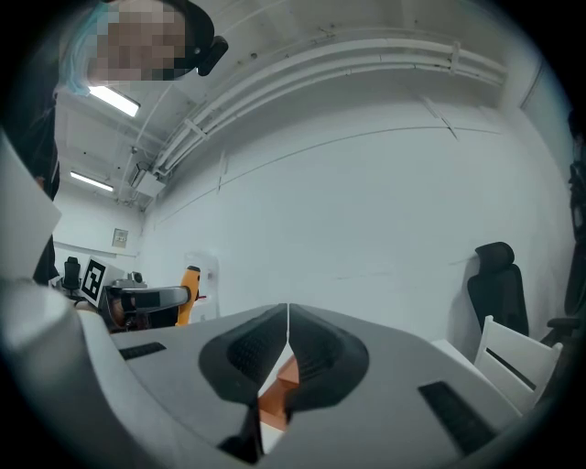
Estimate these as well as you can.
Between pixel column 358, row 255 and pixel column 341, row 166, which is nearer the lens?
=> Pixel column 358, row 255
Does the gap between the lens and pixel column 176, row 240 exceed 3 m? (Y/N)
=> N
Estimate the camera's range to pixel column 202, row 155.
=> 2.104 m
